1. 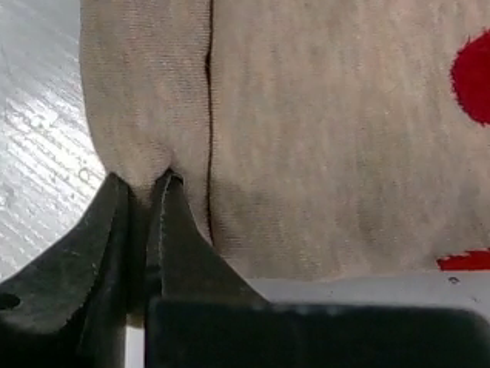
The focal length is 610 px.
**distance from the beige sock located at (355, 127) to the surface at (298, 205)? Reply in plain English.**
~2.3 cm

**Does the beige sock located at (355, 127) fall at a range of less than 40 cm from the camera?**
Yes.

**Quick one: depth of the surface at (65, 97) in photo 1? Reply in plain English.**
About 16.1 cm from the camera.

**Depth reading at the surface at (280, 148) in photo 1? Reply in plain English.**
The surface at (280, 148) in photo 1 sits about 14.6 cm away.

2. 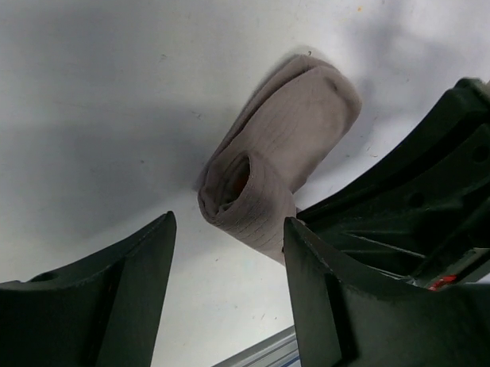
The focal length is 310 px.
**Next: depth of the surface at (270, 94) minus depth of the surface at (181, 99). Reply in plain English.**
My estimate is 3.0 cm.

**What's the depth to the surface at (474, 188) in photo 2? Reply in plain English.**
Maybe 13.0 cm.

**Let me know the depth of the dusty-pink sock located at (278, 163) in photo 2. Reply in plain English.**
It's 20.0 cm away.

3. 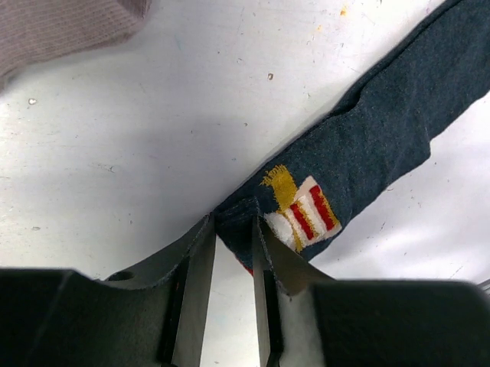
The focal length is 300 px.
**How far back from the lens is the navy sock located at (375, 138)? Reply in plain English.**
Depth: 16.1 cm.

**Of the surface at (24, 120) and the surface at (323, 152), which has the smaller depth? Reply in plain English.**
That's the surface at (24, 120).

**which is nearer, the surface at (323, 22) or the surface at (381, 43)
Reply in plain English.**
The surface at (323, 22).

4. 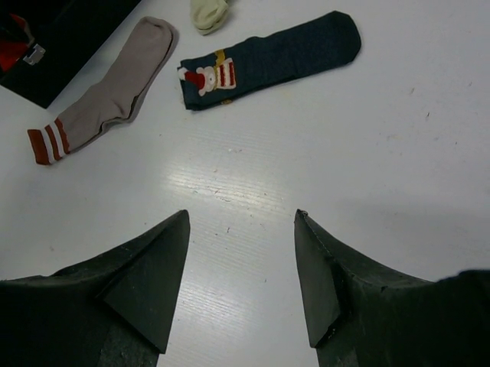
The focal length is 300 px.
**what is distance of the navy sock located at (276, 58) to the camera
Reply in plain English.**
Depth: 40.2 cm.

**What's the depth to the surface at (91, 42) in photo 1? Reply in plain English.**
About 13.2 cm.

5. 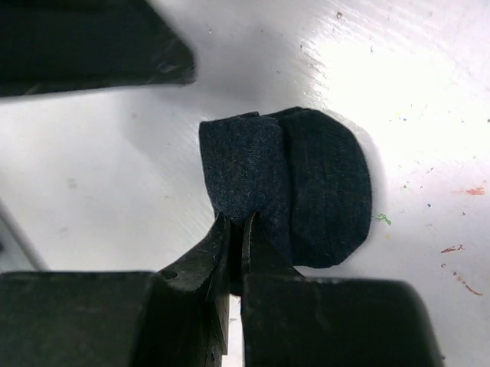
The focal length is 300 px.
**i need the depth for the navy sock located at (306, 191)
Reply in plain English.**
Around 14.9 cm.

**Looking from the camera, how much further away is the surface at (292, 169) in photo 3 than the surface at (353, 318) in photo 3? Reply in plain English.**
Roughly 11.9 cm.

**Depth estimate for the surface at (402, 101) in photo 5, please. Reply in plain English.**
It's about 13.9 cm away.

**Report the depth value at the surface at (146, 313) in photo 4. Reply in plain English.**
Estimated at 9.1 cm.

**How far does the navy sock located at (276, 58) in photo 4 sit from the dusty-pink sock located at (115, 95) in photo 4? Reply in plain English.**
24.6 cm

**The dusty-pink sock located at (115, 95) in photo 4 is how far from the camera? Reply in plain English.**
Roughly 45.0 cm from the viewpoint.

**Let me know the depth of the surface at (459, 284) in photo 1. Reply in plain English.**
The surface at (459, 284) in photo 1 sits about 16.0 cm away.

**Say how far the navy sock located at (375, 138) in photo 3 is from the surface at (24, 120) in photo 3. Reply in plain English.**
~15.5 cm

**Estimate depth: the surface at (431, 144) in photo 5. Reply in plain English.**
About 13.5 cm.

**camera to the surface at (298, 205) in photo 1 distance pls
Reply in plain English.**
Maybe 14.9 cm.

